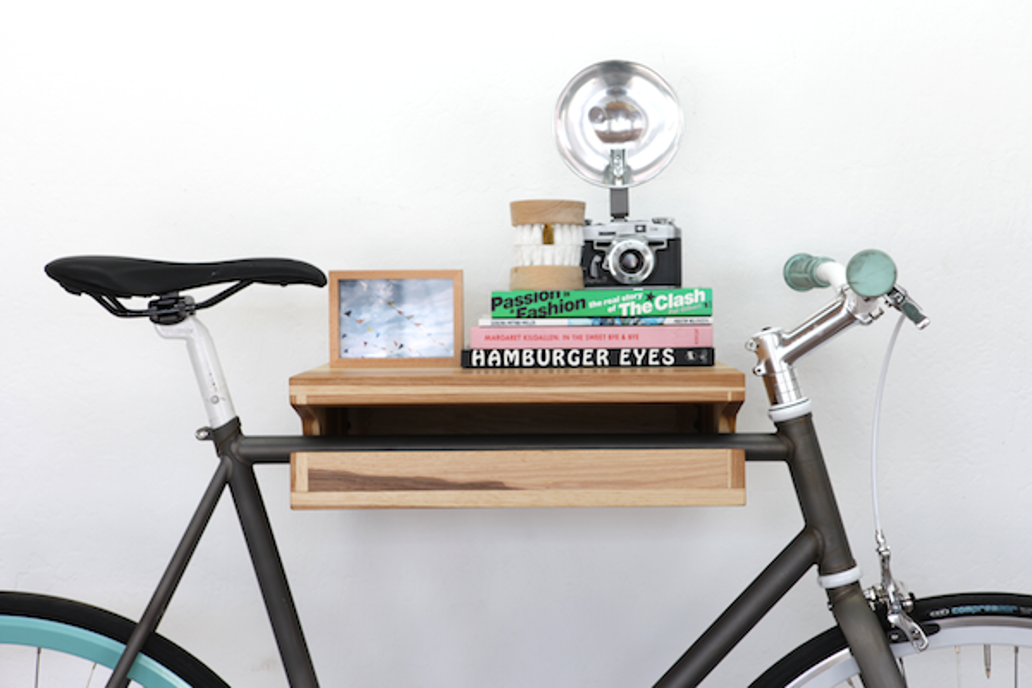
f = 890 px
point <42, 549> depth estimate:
112.0cm
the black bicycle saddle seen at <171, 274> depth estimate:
86.5cm
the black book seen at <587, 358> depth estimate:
89.5cm
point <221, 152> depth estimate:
110.4cm
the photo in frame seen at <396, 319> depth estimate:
97.8cm
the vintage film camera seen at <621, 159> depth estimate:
98.9cm
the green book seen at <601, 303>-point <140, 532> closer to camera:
the green book seen at <601, 303>
